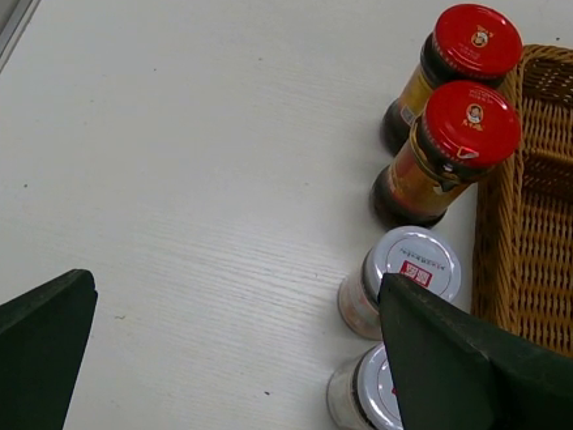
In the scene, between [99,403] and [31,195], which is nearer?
[99,403]

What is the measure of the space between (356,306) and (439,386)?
27.9 cm

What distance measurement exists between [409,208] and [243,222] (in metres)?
0.14

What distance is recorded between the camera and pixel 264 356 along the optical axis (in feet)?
1.30

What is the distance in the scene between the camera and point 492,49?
380 mm

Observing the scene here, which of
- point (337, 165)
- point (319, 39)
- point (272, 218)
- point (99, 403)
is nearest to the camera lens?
point (99, 403)

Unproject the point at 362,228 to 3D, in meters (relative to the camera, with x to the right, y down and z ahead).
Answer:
(0.066, 0.012, 0.453)

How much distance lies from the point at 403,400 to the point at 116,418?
0.980ft

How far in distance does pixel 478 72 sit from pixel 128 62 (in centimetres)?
31.4

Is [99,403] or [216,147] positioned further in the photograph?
[216,147]

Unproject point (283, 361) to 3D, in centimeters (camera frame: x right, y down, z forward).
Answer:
(-0.2, 11.4, 39.7)

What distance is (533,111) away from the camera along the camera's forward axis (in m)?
0.53

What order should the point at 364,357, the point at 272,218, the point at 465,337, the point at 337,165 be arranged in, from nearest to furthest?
1. the point at 465,337
2. the point at 364,357
3. the point at 272,218
4. the point at 337,165

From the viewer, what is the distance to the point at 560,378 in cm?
7.4

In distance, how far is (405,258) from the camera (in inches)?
13.58

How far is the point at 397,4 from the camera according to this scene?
57.1cm

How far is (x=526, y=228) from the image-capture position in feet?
1.55

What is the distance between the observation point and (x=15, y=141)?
1.437 ft

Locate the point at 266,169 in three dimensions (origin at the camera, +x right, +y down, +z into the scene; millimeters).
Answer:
(-18, -41, 463)

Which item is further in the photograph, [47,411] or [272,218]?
[272,218]

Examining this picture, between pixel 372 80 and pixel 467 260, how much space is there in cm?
20.0

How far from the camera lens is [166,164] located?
450 mm

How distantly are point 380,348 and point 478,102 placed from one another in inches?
6.97
